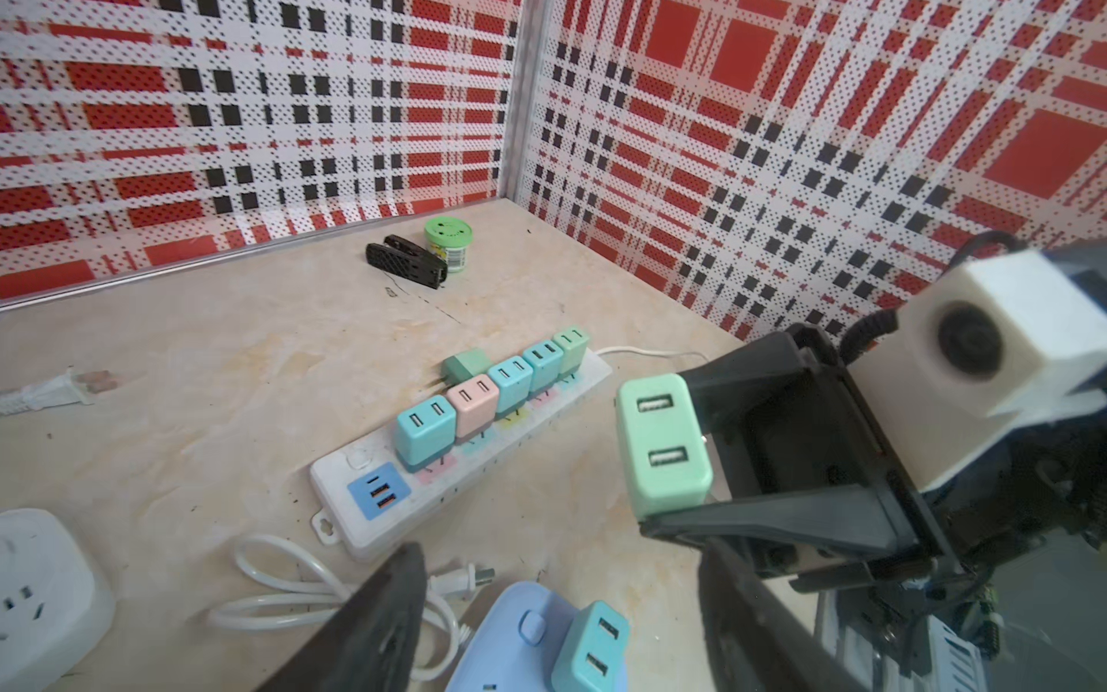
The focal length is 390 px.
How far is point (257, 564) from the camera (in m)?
0.266
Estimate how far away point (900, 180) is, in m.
0.513
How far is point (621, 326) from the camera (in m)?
0.584
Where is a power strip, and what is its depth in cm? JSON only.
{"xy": [378, 500], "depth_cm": 28.7}
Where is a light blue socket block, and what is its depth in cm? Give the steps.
Location: (428, 421)
Edge pixels: (396, 449), (455, 413)
Size in pixels = √((455 − 396)² + (449 − 413)²) = 69 px
Real size ≈ 5.0 cm
Distance from the camera = focal length × real size / size in pixels = 390 × 5.0 / 69 = 28.3 cm
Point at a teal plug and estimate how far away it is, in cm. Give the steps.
Location: (543, 354)
Edge pixels: (540, 343), (548, 386)
Size in pixels = √((548 − 540)² + (386 − 343)²) = 44 px
Real size ≈ 4.4 cm
Distance from the camera = focal length × real size / size in pixels = 390 × 4.4 / 44 = 39.0 cm
